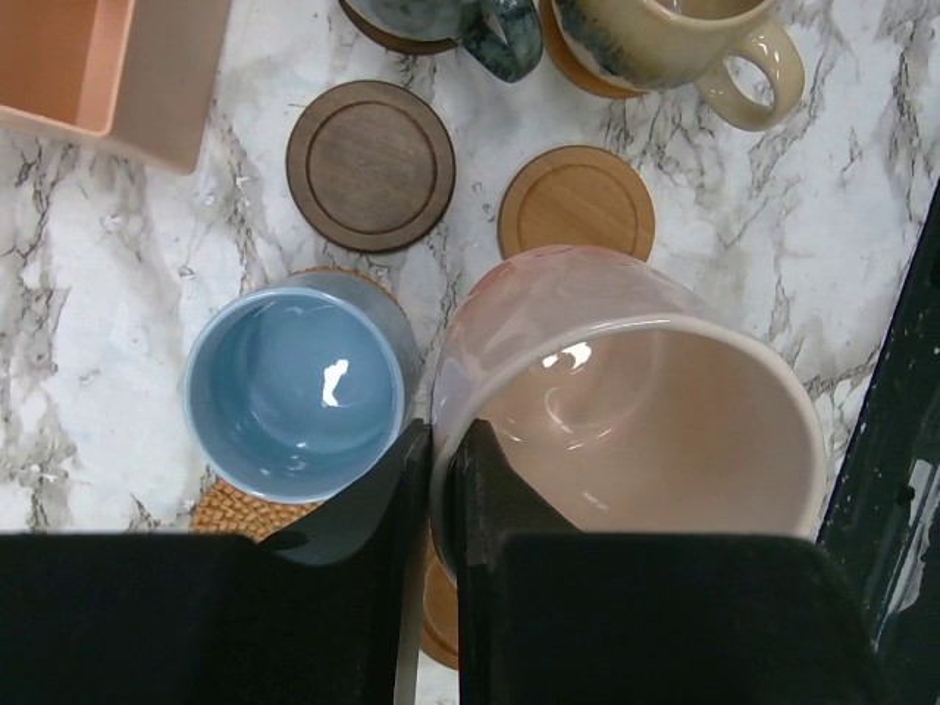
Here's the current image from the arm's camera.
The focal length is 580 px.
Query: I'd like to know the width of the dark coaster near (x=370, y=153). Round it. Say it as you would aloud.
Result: nine centimetres
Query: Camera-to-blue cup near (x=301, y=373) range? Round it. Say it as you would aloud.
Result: thirty-one centimetres
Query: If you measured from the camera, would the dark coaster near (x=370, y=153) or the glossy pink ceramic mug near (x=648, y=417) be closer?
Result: the glossy pink ceramic mug
